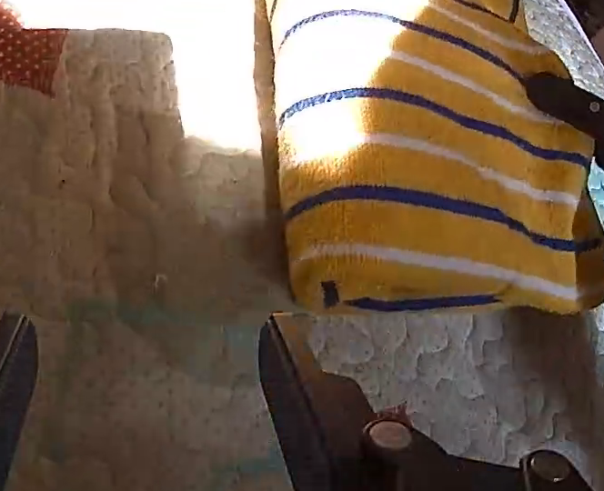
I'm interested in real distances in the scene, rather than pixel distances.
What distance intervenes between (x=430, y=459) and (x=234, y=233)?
0.491 feet

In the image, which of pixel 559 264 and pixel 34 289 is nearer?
pixel 34 289

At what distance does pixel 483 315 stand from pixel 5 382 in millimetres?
233

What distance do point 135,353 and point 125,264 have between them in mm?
33

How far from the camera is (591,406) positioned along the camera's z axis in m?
0.288

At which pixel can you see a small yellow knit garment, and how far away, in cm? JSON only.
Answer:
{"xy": [405, 115], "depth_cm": 21.6}

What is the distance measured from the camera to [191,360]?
185mm

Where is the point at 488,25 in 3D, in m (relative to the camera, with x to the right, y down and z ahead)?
(0.100, -0.106, 0.259)

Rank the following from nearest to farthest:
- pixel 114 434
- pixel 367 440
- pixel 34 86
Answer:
pixel 367 440 → pixel 114 434 → pixel 34 86

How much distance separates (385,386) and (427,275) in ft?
0.160

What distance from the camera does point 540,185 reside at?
9.90 inches

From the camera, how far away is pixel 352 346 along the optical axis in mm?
222

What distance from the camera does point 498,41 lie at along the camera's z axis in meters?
0.257

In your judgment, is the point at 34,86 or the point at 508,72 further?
the point at 508,72

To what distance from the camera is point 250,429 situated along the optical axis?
0.184 meters

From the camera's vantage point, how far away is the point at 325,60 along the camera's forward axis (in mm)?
220

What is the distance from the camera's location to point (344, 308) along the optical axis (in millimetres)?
222

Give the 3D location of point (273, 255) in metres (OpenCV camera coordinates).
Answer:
(-0.011, 0.004, 0.222)
